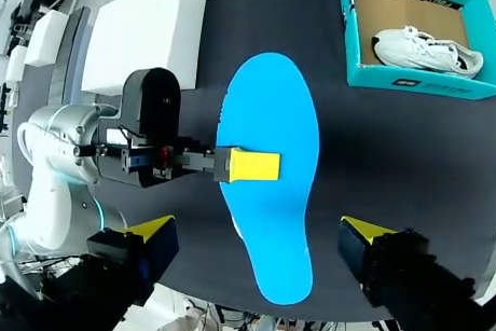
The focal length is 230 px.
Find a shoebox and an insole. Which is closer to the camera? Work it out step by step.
Shoebox: pixel (361, 2), depth ≈ 47.5 cm
Insole: pixel (270, 185), depth ≈ 18.5 cm
Comparison: 18.5 < 47.5
Answer: insole
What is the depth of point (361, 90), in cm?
49.0
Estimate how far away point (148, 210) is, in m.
0.645
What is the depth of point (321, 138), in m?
0.515
